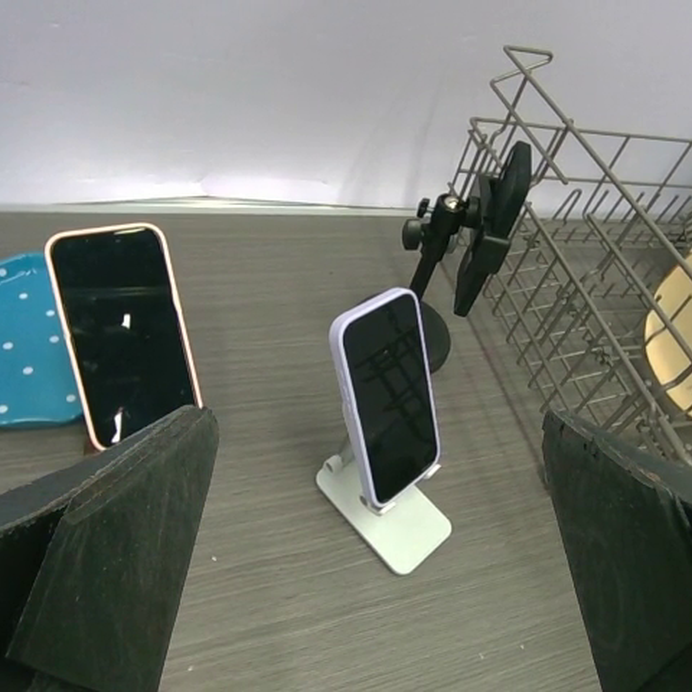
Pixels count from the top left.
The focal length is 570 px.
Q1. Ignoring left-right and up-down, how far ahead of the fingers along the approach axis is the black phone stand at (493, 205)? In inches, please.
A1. 11.8

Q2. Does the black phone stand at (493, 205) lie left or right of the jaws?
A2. right

